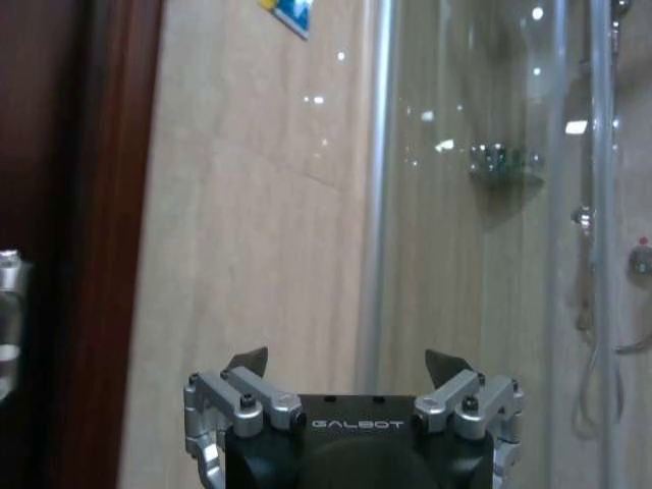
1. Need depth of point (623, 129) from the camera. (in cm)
113.4 centimetres
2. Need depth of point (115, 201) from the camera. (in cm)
41.9 centimetres
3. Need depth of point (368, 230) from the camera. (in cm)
79.6 centimetres
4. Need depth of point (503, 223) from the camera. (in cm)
63.9 centimetres
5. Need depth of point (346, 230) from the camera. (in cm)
75.6 centimetres
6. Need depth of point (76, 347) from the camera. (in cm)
39.2 centimetres
